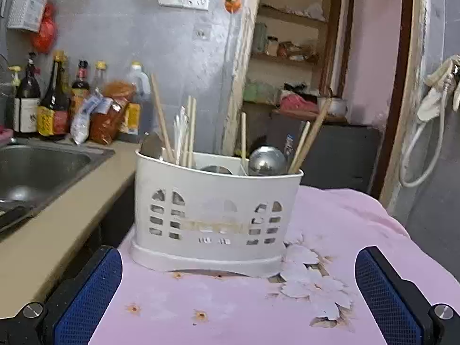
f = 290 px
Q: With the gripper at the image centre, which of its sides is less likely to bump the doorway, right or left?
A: left
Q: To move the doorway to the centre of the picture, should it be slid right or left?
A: left
